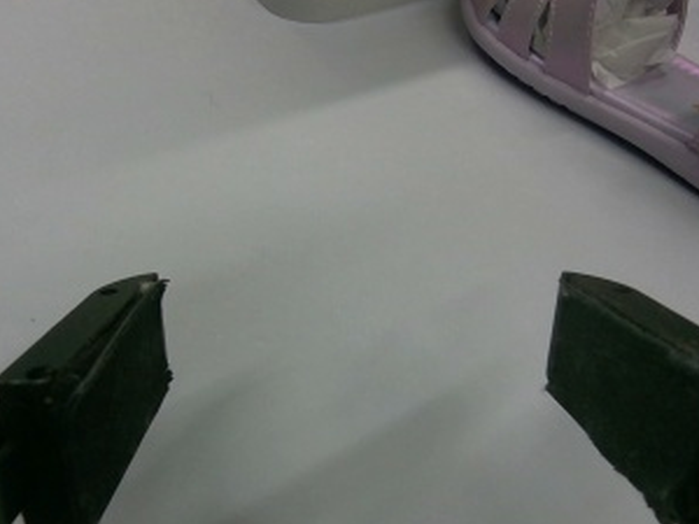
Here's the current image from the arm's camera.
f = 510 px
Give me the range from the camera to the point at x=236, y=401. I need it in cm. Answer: 11.5 centimeters
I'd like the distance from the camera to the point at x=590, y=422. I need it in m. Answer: 0.083 meters
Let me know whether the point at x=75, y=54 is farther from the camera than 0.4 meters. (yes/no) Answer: no
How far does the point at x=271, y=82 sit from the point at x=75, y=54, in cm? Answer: 7.5 centimeters
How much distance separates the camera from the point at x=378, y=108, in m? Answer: 0.187 meters
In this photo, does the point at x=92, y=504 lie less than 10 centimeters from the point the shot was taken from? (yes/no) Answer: yes
